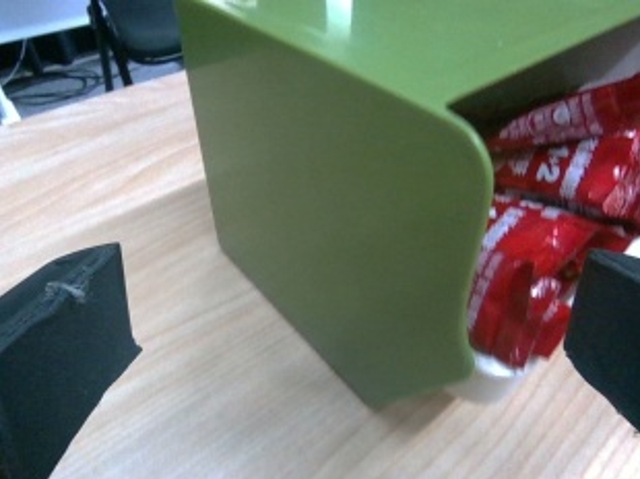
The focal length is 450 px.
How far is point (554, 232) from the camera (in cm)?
13.8
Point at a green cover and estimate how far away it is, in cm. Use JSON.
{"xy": [349, 166], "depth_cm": 12.2}
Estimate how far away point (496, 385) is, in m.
0.126
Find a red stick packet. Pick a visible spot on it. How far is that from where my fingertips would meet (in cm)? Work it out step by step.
Where the fingertips would meet: at (343, 277), depth ≈ 11.4 cm
Red stick packet: at (608, 108), depth ≈ 14.0 cm
Forward = object depth - fingertip depth = 14.0 - 11.4 = 2.6 cm
Right of the fingertips ≈ 8.5 cm
Down from the fingertips ≈ -5.1 cm
Total distance = √(forward² + right² + down²) = √(2.6² + 8.5² + (-5.1)²) = 10.2 cm
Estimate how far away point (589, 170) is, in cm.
14.4
